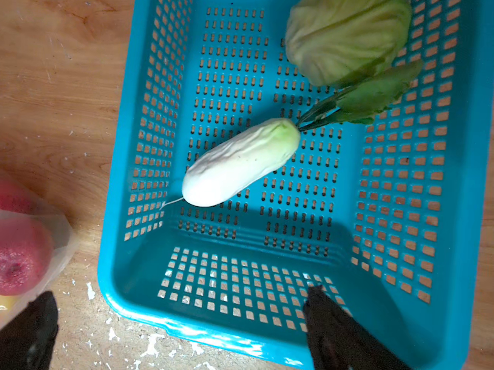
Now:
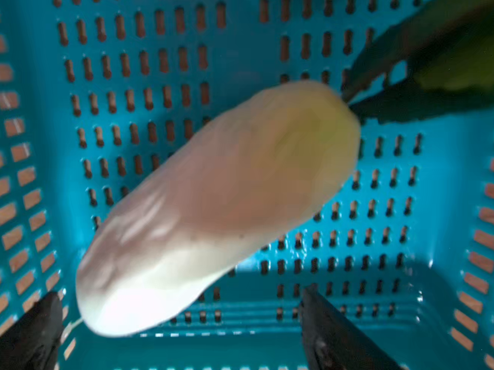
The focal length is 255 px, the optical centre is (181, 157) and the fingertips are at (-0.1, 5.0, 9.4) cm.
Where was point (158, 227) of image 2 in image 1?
[226, 153]
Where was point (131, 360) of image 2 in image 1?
[185, 245]
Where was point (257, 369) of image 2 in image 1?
[250, 262]
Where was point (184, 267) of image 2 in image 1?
[234, 166]
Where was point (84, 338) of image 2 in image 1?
[165, 225]
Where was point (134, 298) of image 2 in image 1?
[213, 176]
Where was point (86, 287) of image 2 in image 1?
[192, 173]
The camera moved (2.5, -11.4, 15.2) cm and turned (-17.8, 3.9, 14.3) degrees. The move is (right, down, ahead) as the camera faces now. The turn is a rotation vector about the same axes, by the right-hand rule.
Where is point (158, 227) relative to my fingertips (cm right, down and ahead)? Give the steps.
Same point in image 1: (226, 153)
Lens distortion: small
With the camera's turn undone = (226, 153) rotated by (17.8, -3.9, -14.3) degrees = (198, 62)
Disparity in y = 62 - 227 = -165 px
Pixels from centre = 62 - 157 = -95 px
Depth = (focal length * move down - pixels from centre * move ahead) / disparity = (255 * (-11.4) - (-95) * 15.2) / (-165) = (-2907 - (-1444)) / (-165) = -1463 / (-165) = 8.9 cm
Right of the camera = (x - centre x) * depth / focal length = (158 - 181) * 8.9 / 255 = -0.8 cm
Down from the camera = (y - centre y) * depth / focal length = (227 - 157) * 8.9 / 255 = 2.4 cm
Offset = (right, down, depth) - fingertips = (-0.8, 2.4, 8.9) - (-0.1, 5.0, 9.4) = (-0.7, -2.6, -0.5) cm
Would the fingertips close on that exact spot? no
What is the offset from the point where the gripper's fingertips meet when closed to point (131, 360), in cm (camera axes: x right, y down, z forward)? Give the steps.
Same point in image 1: (185, 245)
Lens distortion: small
With the camera's turn undone = (185, 245) rotated by (17.8, -3.9, -14.3) degrees = (179, 162)
Disparity in y = 162 - 360 = -198 px
Pixels from centre = 162 - 157 = 5 px
Depth = (focal length * move down - pixels from centre * move ahead) / disparity = (255 * (-11.4) - 5 * 15.2) / (-198) = (-2907 - 76) / (-198) = -2983 / (-198) = 15.1 cm
Right of the camera: about -2.9 cm
Down from the camera: about 11.3 cm
Offset = (right, down, depth) - fingertips = (-2.9, 11.3, 15.1) - (-0.1, 5.0, 9.4) = (-2.8, 6.3, 5.7) cm
Would the fingertips close on that exact spot? no
